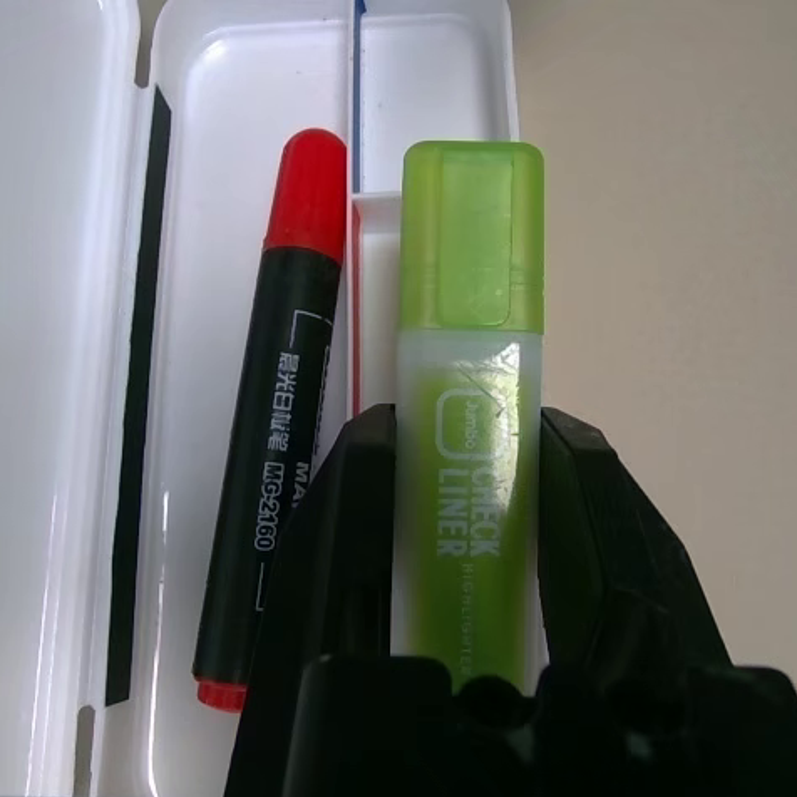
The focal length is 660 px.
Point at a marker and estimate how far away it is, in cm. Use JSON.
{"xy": [275, 486], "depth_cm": 13.2}
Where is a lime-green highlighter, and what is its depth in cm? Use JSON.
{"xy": [467, 385], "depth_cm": 10.8}
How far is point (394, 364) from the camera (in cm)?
15.1
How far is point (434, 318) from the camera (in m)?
0.110
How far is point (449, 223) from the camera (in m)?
0.113
